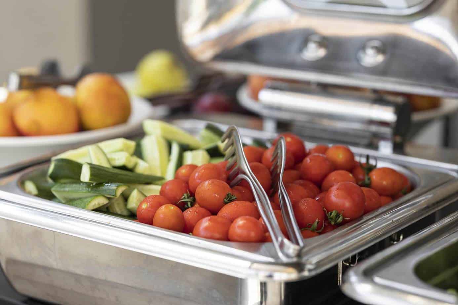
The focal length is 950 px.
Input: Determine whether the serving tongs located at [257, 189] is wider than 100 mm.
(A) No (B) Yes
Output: A
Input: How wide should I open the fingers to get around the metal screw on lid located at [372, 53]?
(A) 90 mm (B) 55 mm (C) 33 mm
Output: C
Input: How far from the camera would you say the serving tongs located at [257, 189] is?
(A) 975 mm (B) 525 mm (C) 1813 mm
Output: A
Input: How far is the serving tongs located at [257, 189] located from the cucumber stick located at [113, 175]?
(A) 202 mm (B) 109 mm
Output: A
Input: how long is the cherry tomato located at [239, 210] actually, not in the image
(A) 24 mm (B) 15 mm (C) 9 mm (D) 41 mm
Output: D
